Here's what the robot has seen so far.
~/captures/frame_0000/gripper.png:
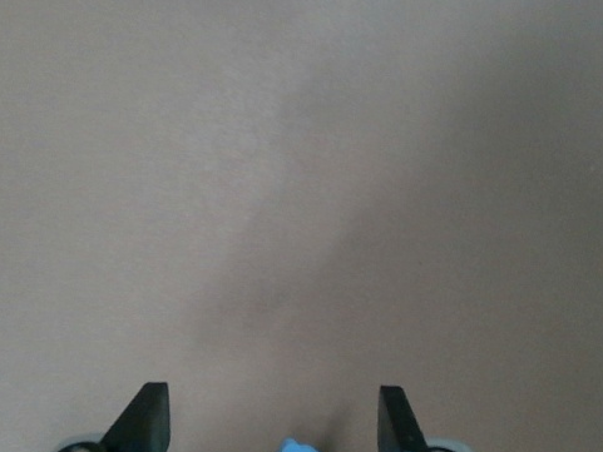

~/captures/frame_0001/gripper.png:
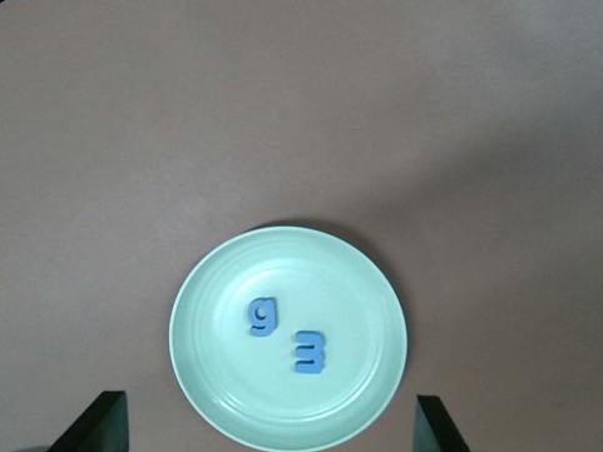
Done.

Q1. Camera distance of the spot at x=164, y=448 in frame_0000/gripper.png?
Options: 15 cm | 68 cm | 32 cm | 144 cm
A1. 15 cm

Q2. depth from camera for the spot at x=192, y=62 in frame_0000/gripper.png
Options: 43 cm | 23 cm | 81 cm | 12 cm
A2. 23 cm

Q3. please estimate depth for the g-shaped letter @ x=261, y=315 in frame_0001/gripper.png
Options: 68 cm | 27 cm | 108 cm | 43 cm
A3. 43 cm

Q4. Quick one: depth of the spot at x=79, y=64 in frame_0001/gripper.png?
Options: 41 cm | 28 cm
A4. 41 cm

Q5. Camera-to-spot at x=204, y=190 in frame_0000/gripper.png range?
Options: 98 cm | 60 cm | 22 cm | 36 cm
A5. 22 cm

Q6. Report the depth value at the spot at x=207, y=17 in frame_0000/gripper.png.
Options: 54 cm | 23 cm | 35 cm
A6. 23 cm

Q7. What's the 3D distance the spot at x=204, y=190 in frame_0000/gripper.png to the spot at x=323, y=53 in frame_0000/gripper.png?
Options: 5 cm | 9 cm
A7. 9 cm

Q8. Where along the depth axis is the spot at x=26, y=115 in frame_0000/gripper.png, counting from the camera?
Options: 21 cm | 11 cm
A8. 21 cm

